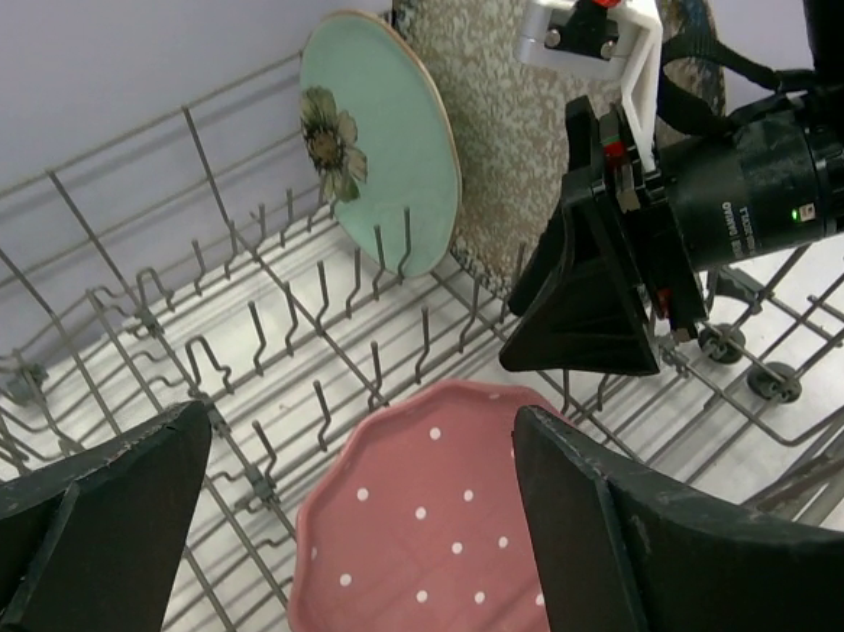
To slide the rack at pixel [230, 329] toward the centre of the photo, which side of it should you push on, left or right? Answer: left
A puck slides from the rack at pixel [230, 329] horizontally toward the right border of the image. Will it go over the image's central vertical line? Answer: yes
